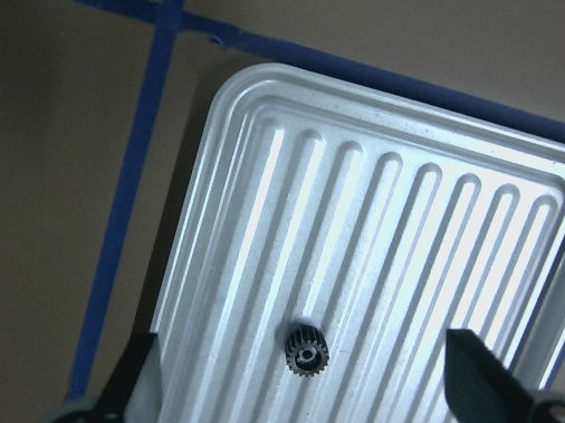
**Could you tell me whether the small black gear would fit into a gap 0.42 in wide? Write 1 for yes and 0 for no.**
0

